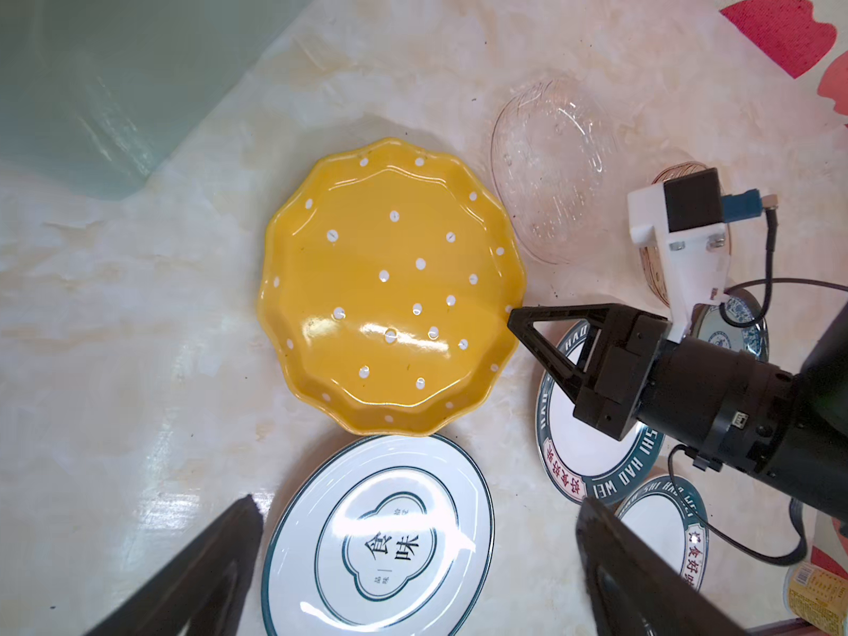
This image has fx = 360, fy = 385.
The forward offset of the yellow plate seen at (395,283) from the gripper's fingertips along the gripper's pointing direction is 19 centimetres.
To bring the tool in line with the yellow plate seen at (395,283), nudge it left.
